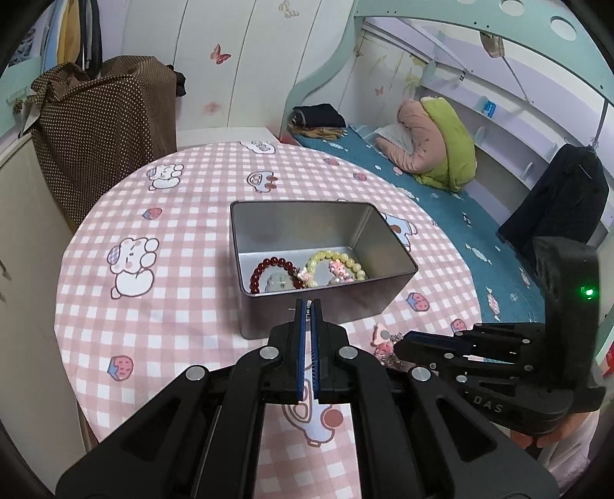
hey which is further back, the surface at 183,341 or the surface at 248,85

The surface at 248,85.

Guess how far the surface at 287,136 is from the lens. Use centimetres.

Approx. 143.3cm.

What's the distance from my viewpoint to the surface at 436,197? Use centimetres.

Approx. 121.8cm.

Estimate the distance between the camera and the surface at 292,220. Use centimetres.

Approx. 22.4cm.

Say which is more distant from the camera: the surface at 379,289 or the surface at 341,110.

The surface at 341,110.

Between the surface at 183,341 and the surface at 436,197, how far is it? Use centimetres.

Approx. 140.9cm.

